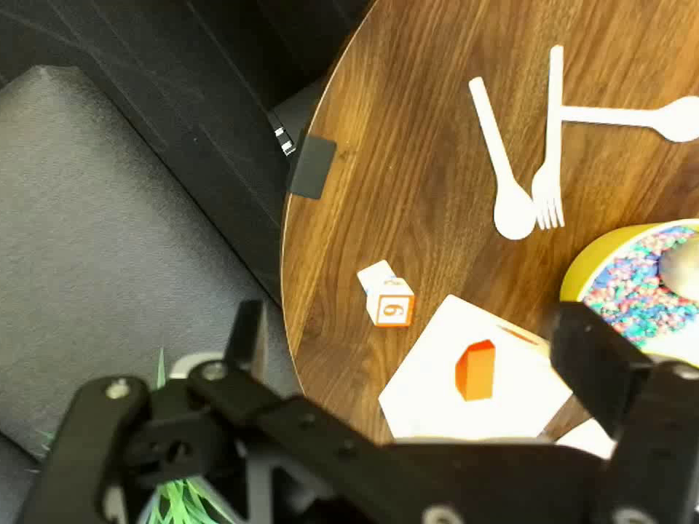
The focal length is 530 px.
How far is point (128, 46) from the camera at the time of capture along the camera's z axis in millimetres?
1171

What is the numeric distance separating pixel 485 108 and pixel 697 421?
389mm

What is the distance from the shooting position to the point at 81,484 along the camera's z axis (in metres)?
0.080

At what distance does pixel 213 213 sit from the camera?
4.441 feet

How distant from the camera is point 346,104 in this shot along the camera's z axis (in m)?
0.426

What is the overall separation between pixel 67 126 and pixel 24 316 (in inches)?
15.97

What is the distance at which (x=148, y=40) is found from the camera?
3.853 feet

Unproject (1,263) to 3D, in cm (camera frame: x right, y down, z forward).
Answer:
(-68.3, 0.3, 99.6)

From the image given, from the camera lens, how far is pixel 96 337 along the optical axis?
1098 millimetres

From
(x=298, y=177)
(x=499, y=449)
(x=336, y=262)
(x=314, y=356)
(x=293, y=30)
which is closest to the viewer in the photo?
(x=499, y=449)

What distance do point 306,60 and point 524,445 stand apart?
1273 millimetres

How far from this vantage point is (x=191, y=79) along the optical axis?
1.223m

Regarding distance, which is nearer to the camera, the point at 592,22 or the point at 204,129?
the point at 592,22

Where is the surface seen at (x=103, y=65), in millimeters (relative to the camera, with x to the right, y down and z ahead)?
(-559, -448, 1175)

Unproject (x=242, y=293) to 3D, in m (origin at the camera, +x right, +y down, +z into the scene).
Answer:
(-0.242, 0.071, 1.187)

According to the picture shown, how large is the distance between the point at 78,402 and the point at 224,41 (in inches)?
49.19

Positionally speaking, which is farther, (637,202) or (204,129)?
(204,129)

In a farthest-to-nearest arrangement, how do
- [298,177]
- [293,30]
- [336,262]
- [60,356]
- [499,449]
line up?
[293,30] → [60,356] → [336,262] → [298,177] → [499,449]

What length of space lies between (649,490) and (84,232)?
1.098 meters

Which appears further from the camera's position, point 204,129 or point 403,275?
point 204,129

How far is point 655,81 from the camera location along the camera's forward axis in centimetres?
47.4

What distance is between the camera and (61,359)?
109.8cm

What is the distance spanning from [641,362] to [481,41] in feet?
1.176
